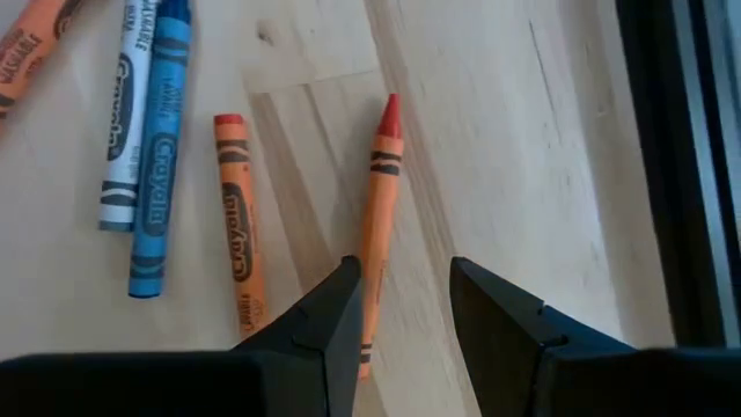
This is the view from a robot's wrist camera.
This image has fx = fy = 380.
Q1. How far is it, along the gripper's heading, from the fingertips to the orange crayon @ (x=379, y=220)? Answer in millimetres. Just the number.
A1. 14

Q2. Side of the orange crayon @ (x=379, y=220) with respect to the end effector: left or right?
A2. left

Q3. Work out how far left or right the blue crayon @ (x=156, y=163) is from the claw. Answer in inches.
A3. left: 2.8

